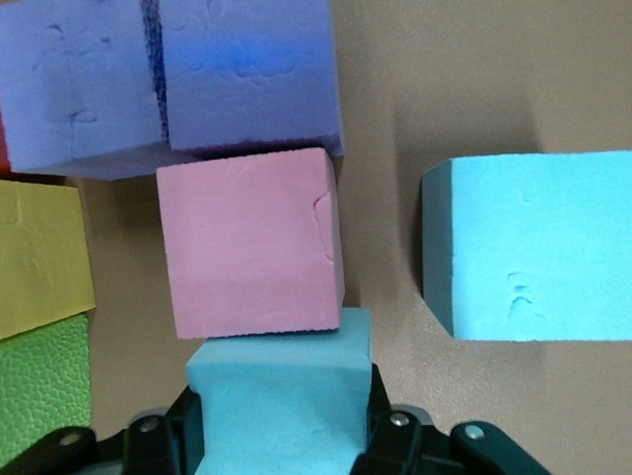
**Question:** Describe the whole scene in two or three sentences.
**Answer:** Several colored, foam-like blocks sit on a plain beige-gray surface, including blue-purple, pink, yellow, green and light blue ones, with a sliver of red at the left edge. At the bottom, the black fingers of a gripper are on either side of a light blue block. Another light blue block sits apart from the others on the right.

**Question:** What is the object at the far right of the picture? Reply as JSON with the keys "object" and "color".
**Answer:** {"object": "block", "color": "light blue"}

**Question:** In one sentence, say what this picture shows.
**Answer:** A black gripper reaches around a block at the bottom of the view, with other colorful blocks spread over a beige-gray surface.

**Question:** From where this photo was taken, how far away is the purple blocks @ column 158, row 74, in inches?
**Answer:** 5.6 inches

